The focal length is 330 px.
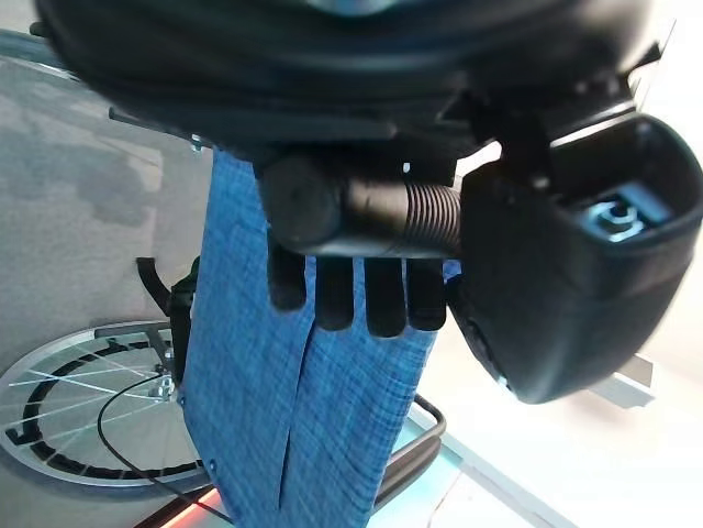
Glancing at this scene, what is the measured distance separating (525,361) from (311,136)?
0.070 m

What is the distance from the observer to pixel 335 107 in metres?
0.062

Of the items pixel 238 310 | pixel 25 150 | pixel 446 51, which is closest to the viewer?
pixel 446 51

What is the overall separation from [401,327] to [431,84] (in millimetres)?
100

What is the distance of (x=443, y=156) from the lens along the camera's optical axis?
8.2 centimetres

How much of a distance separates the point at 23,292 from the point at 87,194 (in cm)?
23.7

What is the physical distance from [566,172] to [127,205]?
917 mm

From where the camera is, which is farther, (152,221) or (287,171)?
(152,221)

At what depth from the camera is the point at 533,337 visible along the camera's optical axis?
0.074 m

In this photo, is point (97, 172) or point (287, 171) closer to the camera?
point (287, 171)

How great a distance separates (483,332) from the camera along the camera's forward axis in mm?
87

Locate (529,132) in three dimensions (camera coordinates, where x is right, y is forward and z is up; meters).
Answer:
(0.031, 0.064, 0.028)

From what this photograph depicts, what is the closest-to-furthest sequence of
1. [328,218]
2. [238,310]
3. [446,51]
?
[446,51], [328,218], [238,310]

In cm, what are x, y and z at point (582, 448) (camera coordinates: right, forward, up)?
(77.3, 119.6, -61.5)

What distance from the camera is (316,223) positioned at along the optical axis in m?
0.077

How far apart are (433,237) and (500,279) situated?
24 millimetres

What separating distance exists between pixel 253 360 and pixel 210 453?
223 mm

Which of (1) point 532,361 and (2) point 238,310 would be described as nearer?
(1) point 532,361

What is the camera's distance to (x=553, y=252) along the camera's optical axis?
6.3cm

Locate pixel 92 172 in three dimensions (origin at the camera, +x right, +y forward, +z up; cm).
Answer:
(-58.3, 70.6, 22.2)

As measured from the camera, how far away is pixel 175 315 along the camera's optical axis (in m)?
0.710

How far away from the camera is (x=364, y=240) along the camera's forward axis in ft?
0.270

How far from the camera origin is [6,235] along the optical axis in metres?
0.640
